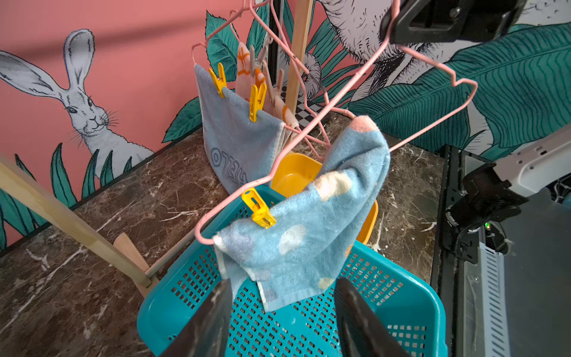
Query: Should the gripper move to the right or to the left in order to line up with the yellow clothespin near (262, 213)?
Result: left
Query: The location of the blue towel near (292, 257): how do I move the yellow clothespin near (262, 213) there, using the camera's left/right, up/down and forward/back? I need it in m.
Result: 0.033 right, 0.064 down, 0.061 forward
